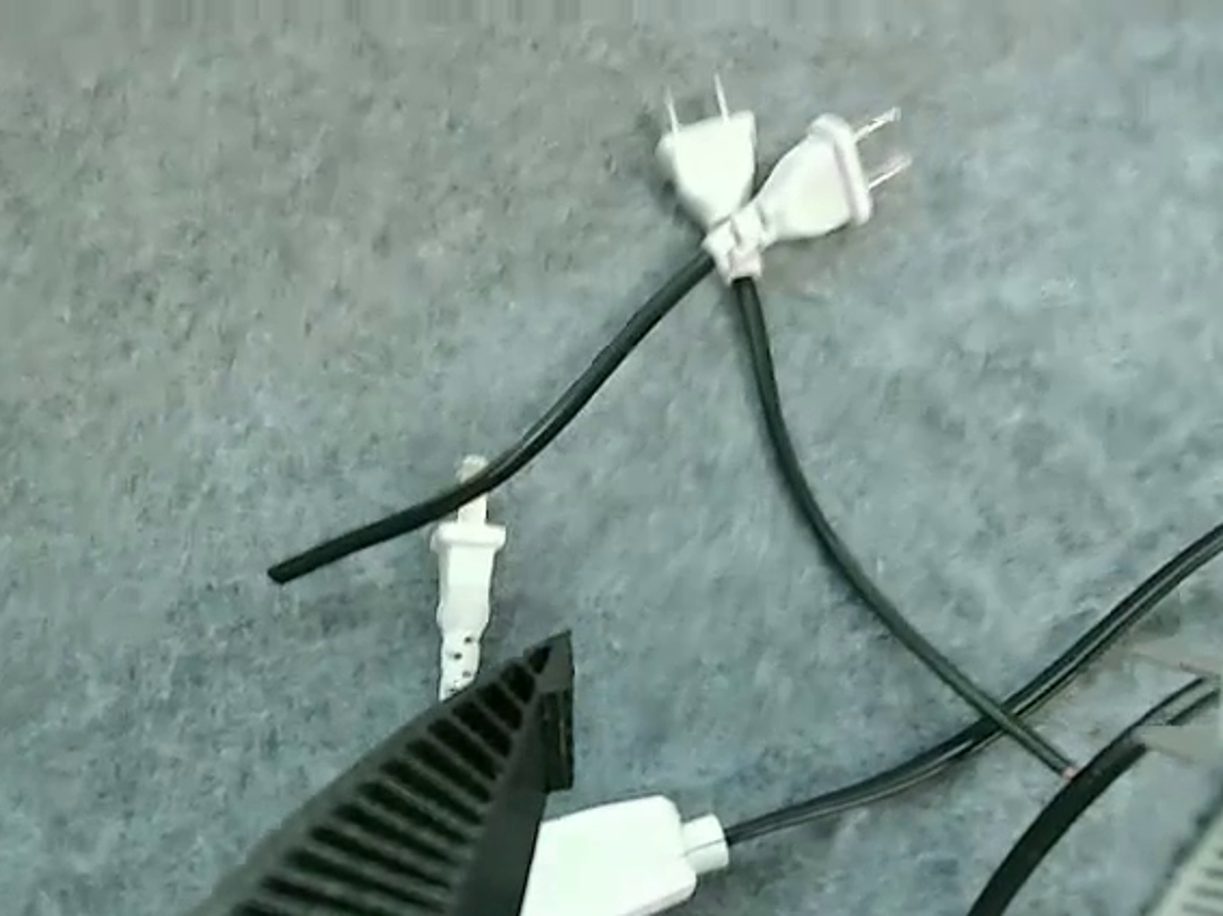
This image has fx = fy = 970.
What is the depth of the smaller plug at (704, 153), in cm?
22.5
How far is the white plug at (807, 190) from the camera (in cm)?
21.3
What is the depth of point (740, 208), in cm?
22.7
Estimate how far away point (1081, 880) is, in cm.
18.6
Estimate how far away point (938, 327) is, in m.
0.22
